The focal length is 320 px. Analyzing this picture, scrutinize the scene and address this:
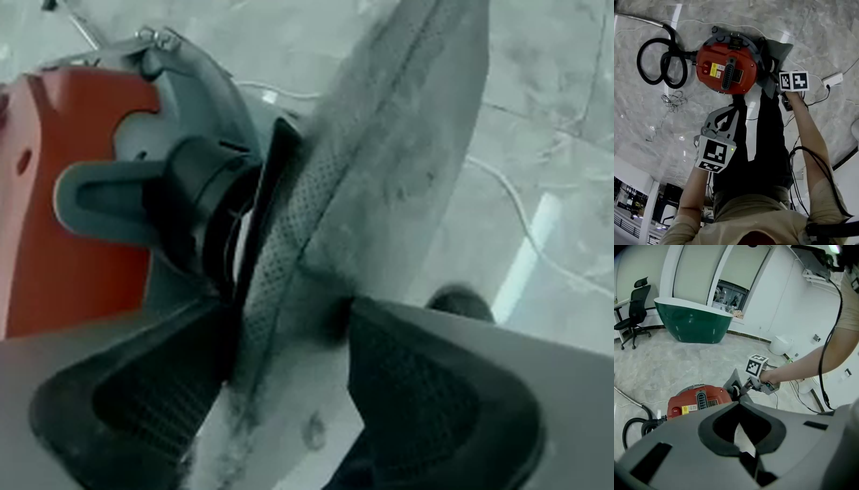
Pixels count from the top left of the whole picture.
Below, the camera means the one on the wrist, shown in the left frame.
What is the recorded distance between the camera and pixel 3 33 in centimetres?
130.4

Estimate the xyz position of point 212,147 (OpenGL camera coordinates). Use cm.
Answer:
(-4.1, 4.1, -13.3)

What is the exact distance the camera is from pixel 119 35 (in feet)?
2.390

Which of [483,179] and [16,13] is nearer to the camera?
[483,179]

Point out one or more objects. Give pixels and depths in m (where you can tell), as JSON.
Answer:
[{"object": "black round collar", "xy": [178, 198], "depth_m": 0.122}, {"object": "flat grey mesh-faced cloth panel", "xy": [386, 108]}]

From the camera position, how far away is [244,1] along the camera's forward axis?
54.8 cm

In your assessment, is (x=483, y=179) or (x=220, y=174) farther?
(x=483, y=179)

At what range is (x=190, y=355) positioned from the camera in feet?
0.296

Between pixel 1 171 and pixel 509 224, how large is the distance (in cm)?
51.8

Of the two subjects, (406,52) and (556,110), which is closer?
(406,52)

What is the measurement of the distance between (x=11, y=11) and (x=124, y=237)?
2.623 m

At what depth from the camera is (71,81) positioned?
5.08 inches

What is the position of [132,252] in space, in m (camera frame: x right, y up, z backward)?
(-0.080, -0.007, -0.142)

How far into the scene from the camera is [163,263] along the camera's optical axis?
15.6 centimetres

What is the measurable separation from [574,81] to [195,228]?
1.709 feet

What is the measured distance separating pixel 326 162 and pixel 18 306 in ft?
0.449

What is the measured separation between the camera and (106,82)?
5.69 inches

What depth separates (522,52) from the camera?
371mm
